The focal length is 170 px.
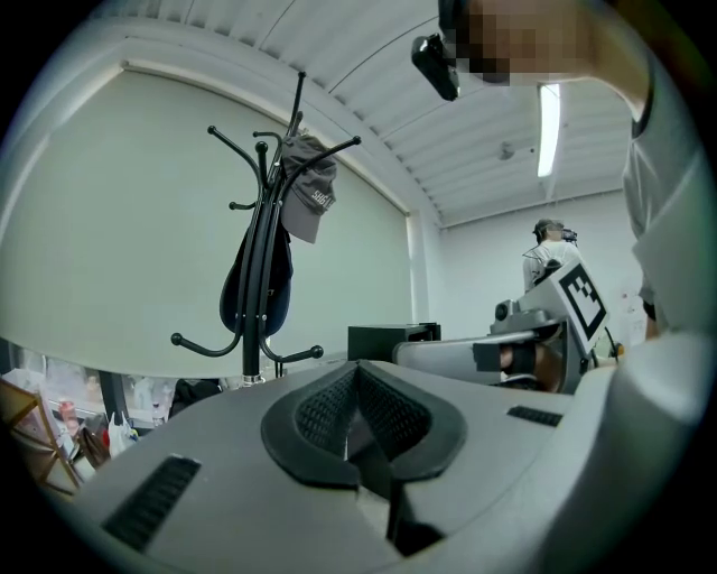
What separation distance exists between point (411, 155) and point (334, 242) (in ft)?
5.24

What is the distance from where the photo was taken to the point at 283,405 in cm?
6.2

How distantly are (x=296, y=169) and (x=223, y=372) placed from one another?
937 mm

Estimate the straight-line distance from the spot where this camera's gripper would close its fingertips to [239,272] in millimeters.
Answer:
315

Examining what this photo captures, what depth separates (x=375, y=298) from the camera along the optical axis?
161.1cm

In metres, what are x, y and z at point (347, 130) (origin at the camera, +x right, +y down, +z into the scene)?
(-0.096, -1.482, 1.308)

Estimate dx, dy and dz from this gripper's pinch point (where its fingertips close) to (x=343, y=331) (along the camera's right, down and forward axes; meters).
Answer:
(-0.118, 0.312, 1.145)

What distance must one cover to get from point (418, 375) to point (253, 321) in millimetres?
296

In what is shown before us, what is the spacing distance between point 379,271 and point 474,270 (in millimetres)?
2086

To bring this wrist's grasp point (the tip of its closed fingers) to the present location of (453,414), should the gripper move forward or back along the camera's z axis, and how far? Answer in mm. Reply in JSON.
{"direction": "back", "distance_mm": 59}

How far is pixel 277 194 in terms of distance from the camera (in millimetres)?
332

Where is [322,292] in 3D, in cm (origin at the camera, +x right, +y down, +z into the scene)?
(-25.0, 6.1, 116.5)

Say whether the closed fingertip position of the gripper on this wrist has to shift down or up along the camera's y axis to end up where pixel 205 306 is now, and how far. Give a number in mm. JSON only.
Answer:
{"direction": "down", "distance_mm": 59}

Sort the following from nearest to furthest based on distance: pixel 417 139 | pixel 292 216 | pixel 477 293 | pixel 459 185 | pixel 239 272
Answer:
pixel 239 272
pixel 292 216
pixel 417 139
pixel 459 185
pixel 477 293

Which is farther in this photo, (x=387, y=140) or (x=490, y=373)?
(x=387, y=140)

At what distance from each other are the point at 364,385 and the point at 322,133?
1.82 metres

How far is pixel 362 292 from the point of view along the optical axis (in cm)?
148.0

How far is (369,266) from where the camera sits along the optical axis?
5.248 ft

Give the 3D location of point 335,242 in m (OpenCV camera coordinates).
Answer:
(-0.178, -0.326, 1.325)

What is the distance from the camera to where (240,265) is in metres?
0.30

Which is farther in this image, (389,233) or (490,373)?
(389,233)

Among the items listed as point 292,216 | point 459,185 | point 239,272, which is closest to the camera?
point 239,272

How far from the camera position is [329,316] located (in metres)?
1.18

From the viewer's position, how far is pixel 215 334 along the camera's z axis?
665 mm

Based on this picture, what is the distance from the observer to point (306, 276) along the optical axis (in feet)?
3.57

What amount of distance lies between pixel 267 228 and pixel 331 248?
38.65 inches

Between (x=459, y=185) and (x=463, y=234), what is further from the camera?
(x=463, y=234)
